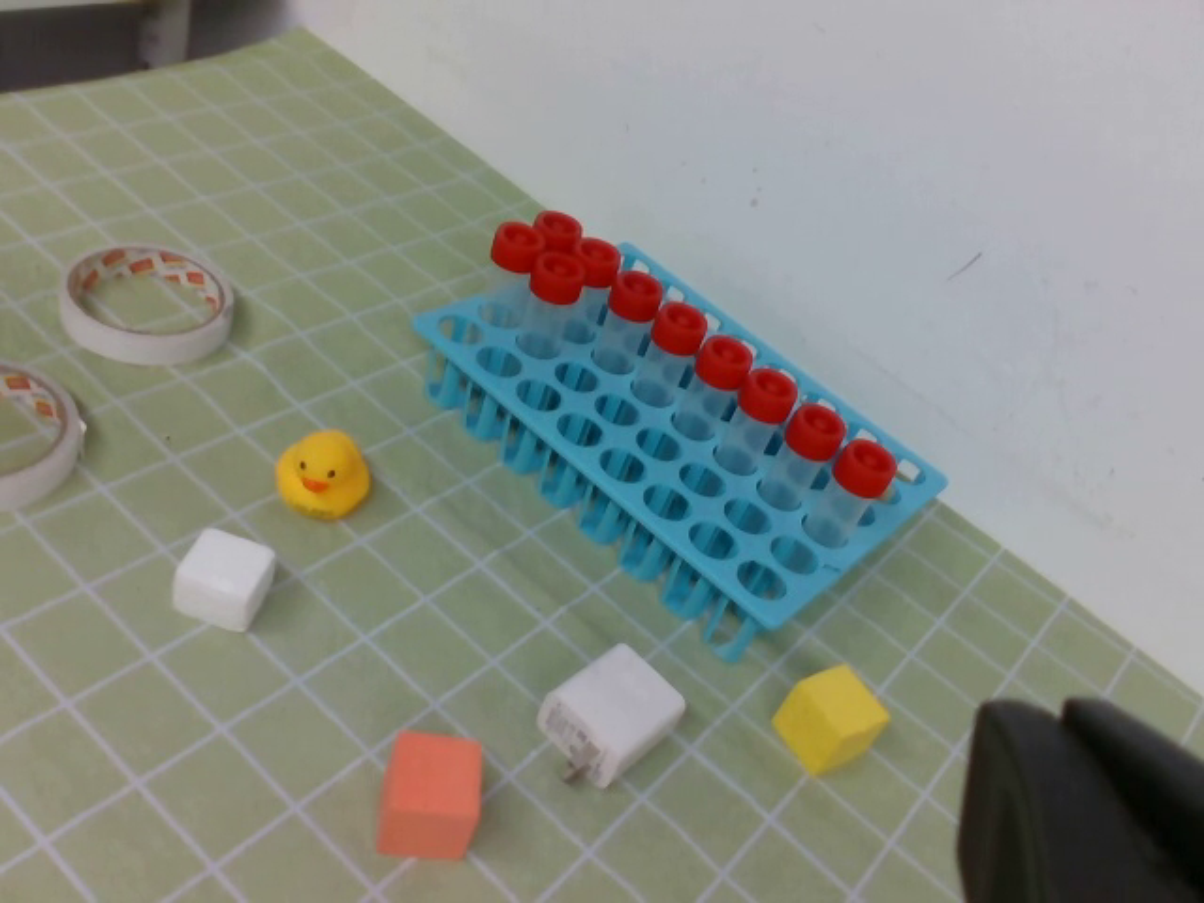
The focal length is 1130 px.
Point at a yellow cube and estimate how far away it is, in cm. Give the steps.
Location: (830, 719)
Endpoints: (790, 751), (866, 687)
Size in the image = √((866 - 790)² + (751 - 687)²) = 99 px
True size ≈ 4.9 cm
Depth = focal length × true size / size in the image = 1130 × 4.9 / 99 = 55.9 cm
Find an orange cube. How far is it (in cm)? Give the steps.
Location: (431, 796)
Endpoints: (426, 859), (437, 734)
Size in the image = √((437 - 426)² + (859 - 734)²) = 125 px
True size ≈ 5.0 cm
Depth = focal length × true size / size in the image = 1130 × 5.0 / 125 = 45.2 cm
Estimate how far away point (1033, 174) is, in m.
0.651
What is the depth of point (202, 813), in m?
0.459
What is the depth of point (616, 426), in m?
0.632
